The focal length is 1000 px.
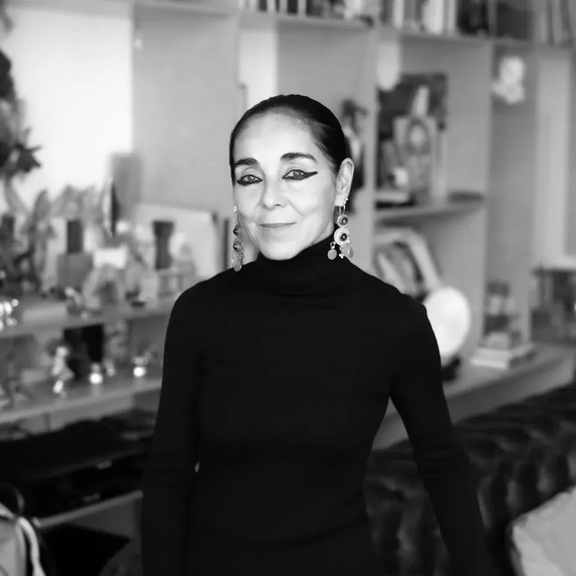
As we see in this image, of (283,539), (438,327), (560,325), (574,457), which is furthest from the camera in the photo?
(560,325)

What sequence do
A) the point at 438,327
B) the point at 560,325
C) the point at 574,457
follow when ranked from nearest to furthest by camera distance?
the point at 574,457 < the point at 438,327 < the point at 560,325

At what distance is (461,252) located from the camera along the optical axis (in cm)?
376

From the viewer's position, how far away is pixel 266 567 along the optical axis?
1283 millimetres

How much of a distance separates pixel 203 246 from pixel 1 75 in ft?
2.24

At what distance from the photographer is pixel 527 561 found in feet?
7.00

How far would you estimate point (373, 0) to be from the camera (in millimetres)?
3160

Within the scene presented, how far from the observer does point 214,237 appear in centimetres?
270

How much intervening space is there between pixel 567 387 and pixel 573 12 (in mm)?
1796

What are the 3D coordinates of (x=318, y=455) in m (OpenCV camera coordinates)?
(0.04, 0.22, 1.31)

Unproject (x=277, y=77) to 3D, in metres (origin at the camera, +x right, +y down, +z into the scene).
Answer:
(-0.03, -0.67, 3.21)

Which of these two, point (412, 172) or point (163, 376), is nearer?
point (163, 376)

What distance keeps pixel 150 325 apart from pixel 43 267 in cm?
46

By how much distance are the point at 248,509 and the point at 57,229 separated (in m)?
1.46

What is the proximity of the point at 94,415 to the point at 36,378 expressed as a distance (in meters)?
0.50

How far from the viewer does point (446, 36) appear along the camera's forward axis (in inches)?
135

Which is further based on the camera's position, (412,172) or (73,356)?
(412,172)

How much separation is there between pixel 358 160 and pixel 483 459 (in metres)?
1.08

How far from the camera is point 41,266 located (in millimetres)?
2523

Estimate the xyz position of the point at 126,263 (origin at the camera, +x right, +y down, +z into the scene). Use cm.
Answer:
(-42, -7, 263)

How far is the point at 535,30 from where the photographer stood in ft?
12.6

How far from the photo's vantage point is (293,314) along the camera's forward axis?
4.36 ft

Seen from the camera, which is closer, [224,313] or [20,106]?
[224,313]
